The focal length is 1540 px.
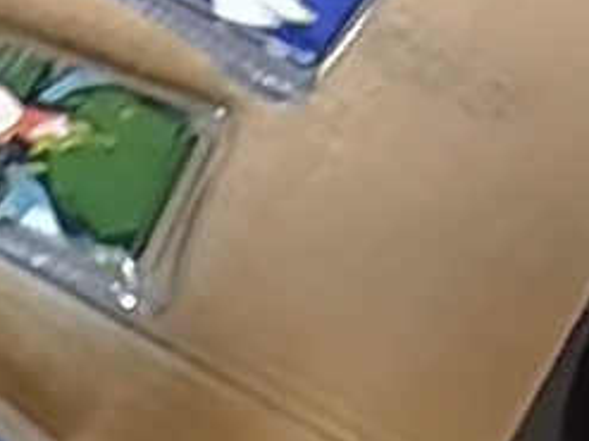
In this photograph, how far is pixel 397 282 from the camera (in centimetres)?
47.2

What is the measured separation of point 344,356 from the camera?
0.462 m

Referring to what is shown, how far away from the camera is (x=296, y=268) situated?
475mm

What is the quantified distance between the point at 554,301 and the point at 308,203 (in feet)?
0.270

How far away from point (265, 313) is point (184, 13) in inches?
4.03

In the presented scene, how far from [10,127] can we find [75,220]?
36 mm

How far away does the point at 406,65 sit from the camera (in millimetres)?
503

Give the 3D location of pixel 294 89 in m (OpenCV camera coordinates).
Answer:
(0.000, -0.042, 0.494)

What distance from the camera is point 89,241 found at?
465mm

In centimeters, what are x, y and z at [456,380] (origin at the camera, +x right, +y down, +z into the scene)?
(4.8, 4.8, 45.8)

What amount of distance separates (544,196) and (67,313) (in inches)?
5.94

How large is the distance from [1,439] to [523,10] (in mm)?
220

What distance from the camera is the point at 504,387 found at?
456mm

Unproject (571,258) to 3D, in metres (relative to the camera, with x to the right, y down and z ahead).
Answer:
(0.085, 0.012, 0.470)

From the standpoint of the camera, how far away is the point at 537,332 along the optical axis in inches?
18.23

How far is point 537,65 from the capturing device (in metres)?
0.500

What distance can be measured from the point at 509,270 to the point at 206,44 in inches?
4.78

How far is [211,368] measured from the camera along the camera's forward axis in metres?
0.460
